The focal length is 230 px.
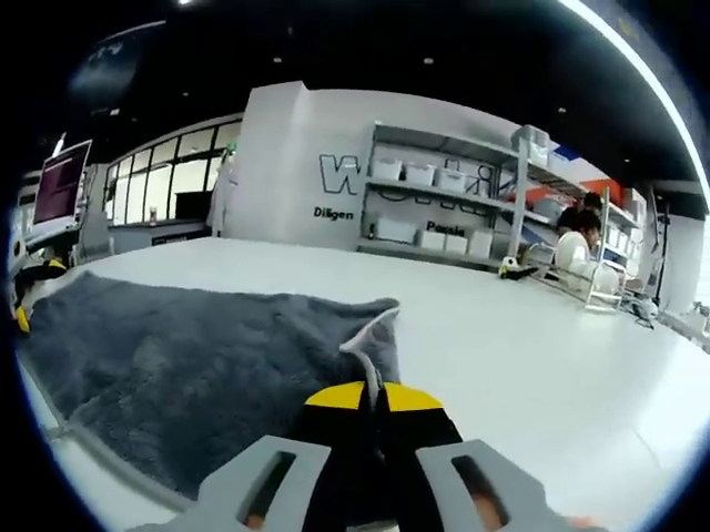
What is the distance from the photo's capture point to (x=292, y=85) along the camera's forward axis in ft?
6.668

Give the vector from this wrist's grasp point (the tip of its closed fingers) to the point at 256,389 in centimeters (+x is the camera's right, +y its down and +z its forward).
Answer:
(-10.0, 3.4, 2.9)

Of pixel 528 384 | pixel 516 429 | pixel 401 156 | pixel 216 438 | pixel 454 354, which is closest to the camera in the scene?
pixel 216 438

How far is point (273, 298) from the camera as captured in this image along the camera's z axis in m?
0.326

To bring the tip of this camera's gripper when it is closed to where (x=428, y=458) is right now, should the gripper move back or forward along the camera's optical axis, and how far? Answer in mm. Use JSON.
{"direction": "back", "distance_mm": 71}

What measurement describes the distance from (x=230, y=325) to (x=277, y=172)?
2606mm

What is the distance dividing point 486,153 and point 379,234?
58.25 inches

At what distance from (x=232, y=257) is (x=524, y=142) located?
258.5 cm

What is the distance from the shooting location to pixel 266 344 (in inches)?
8.72

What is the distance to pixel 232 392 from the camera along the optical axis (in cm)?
14.5

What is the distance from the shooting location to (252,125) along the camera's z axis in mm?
2170

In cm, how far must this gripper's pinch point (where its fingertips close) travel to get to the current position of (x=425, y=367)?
12.4

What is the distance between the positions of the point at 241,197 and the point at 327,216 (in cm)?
109.8

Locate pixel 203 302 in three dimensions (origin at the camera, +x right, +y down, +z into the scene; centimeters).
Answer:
(-24.4, 3.6, 28.4)

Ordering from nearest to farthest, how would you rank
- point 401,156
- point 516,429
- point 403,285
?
point 516,429
point 403,285
point 401,156

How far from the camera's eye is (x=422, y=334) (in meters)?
0.314

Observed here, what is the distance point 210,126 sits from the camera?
2.819 m

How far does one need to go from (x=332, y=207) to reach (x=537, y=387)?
265.5 cm

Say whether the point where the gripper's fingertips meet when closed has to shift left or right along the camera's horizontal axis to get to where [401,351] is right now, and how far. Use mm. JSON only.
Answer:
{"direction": "right", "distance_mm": 26}

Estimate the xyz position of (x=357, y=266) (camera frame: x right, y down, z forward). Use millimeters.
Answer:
(-33, -34, 716)

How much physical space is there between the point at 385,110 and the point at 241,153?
5.978 feet

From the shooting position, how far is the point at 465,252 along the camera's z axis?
7.529ft

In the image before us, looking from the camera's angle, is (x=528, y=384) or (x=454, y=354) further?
(x=454, y=354)

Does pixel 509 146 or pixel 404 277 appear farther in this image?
pixel 509 146

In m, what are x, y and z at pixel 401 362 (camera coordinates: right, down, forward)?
(0.035, 0.092, 0.240)

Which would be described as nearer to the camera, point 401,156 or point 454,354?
point 454,354

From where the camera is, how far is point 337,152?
244.9 cm
